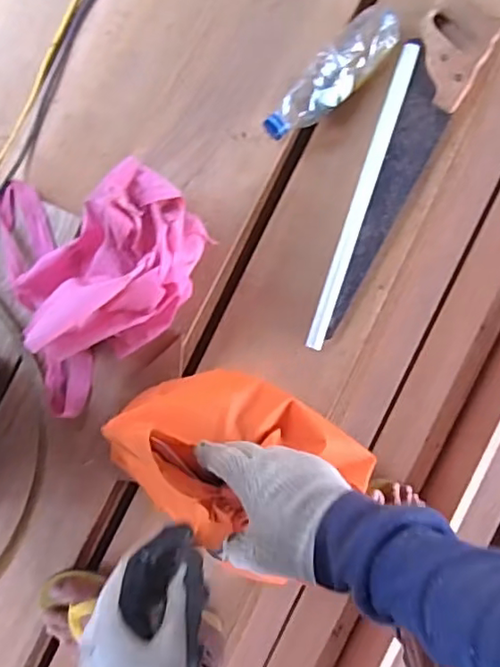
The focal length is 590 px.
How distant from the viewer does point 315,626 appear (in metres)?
1.055

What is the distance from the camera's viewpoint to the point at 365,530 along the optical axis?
456 mm

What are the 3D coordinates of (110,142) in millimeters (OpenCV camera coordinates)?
(-200, -275, 831)

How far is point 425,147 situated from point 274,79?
230mm

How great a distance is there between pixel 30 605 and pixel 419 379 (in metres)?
0.685

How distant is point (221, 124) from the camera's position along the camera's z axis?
0.802 m

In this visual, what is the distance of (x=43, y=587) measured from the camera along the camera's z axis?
794 millimetres

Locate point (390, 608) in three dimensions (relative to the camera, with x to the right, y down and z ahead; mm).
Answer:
(102, 198, 436)

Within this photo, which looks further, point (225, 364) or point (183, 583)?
point (225, 364)

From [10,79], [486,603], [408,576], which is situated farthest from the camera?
[10,79]

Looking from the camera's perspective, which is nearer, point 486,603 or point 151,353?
point 486,603

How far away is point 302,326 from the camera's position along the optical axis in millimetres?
788

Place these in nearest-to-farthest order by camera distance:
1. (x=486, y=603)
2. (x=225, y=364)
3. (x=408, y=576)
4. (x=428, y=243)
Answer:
(x=486, y=603) → (x=408, y=576) → (x=225, y=364) → (x=428, y=243)

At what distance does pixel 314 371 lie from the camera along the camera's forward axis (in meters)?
0.778

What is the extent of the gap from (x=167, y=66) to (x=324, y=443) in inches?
22.37

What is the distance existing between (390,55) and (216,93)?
245mm

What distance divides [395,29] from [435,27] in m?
0.067

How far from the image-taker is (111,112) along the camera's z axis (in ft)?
2.733

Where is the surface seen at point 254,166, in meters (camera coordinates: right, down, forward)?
(0.007, -0.230, 0.794)

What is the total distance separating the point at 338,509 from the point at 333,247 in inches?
16.14

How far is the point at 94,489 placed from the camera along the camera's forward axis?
32.36 inches

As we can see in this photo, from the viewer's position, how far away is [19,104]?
0.880 m
